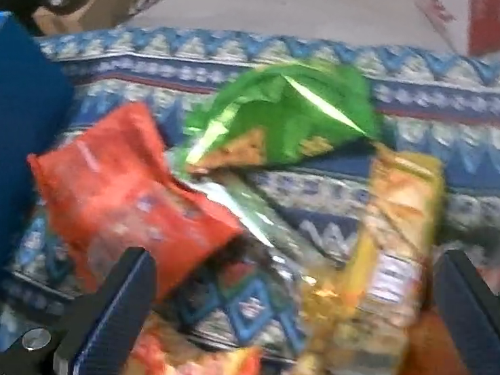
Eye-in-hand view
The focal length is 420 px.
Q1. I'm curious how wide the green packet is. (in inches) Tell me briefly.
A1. The green packet has a width of 3 in.

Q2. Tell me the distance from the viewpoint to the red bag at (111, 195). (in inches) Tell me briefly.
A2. The distance from the camera to the red bag at (111, 195) is 10 in.

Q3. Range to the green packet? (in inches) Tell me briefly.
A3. The distance between the lens and the green packet is 10 in.

